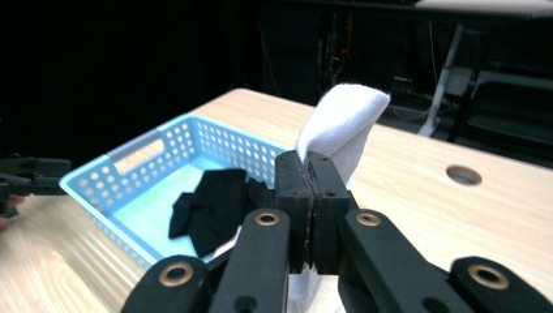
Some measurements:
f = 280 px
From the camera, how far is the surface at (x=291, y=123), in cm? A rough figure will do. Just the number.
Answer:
60
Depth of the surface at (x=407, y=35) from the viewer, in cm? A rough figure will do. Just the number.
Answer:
178
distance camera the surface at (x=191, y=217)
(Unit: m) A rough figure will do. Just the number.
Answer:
0.37
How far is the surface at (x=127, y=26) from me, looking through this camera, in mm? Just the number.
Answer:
1192
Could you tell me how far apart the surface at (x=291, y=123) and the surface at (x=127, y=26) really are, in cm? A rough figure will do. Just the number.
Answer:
101
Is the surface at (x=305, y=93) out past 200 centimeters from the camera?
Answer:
no
